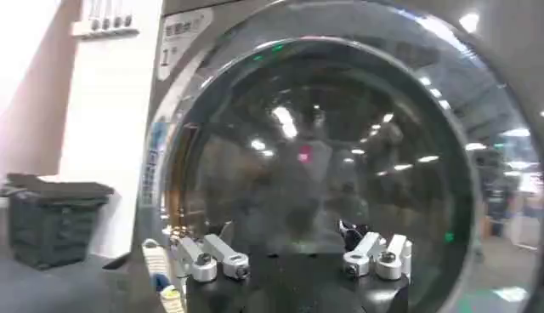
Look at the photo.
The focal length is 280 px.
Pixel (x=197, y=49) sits 49 centimeters from the camera.
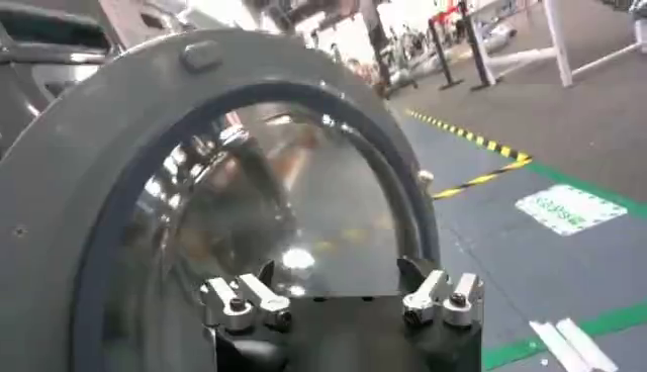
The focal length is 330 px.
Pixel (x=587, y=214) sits 109 centimeters from the camera.
